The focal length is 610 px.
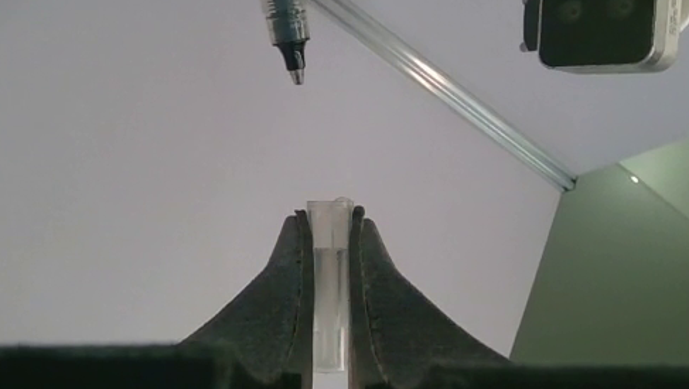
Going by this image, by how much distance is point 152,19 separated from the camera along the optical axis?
2.830 ft

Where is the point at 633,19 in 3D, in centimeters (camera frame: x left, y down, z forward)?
(-9.7, -5.9, 20.2)

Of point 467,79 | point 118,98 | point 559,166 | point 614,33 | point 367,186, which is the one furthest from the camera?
point 559,166

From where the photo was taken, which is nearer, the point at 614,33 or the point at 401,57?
the point at 614,33

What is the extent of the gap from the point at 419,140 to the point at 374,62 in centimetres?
14.9

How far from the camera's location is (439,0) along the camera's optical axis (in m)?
0.901

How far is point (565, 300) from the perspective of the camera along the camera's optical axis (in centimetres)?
118.4

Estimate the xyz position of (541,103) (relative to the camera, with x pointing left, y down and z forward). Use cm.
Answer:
(-32.4, -15.1, 100.1)

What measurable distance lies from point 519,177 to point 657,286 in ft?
1.536

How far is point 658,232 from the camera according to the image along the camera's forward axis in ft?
4.336

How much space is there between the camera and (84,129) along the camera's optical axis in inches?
31.28

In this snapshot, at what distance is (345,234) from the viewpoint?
0.412 ft

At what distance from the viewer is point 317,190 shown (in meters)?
0.910

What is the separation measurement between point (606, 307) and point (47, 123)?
1052mm

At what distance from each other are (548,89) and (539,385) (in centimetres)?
99.8

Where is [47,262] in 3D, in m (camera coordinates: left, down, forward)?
(0.363, 0.082, 0.745)

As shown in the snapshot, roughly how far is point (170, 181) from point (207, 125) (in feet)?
0.322

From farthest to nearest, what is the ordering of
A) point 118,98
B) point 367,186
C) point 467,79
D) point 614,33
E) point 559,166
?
point 559,166, point 467,79, point 367,186, point 118,98, point 614,33

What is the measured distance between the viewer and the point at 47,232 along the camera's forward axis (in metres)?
0.752

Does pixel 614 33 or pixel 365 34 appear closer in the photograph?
pixel 614 33

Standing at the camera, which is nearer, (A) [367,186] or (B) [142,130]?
(B) [142,130]

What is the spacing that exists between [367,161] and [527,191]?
30.8 centimetres

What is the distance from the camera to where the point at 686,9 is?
8.08 inches
